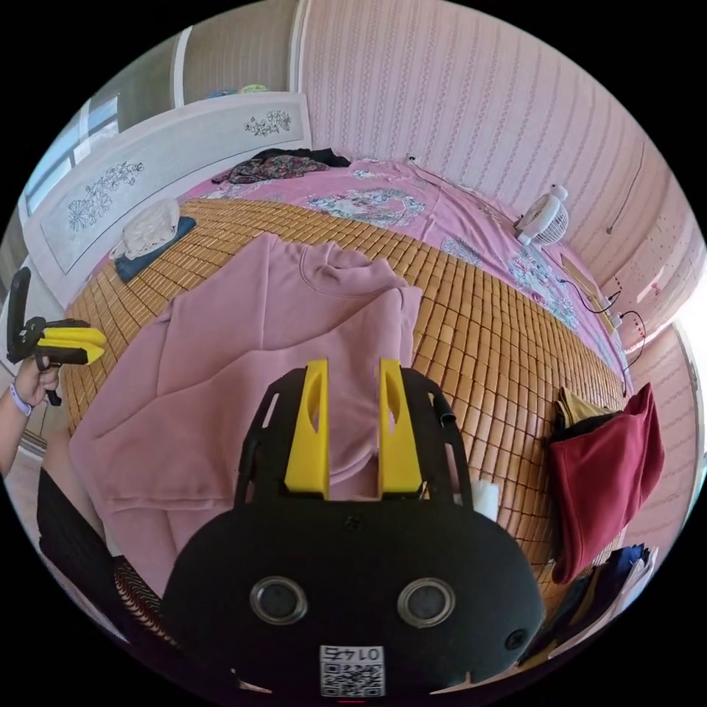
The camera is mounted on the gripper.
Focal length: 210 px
- What distance separates the surface at (366, 283) from the camera (inches)? Answer in JSON.
- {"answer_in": 13.7}
- Can you see whether the surface at (521, 383) or the surface at (373, 470) is farther from the camera? Answer in JSON.
- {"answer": "surface at (521, 383)"}
- Tell me the distance between the camera and the surface at (208, 203). (Unit: inches) Answer in JSON.
- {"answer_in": 22.4}
- Distance of the surface at (497, 384) from the lens (inches)? Answer in JSON.
- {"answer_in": 11.6}
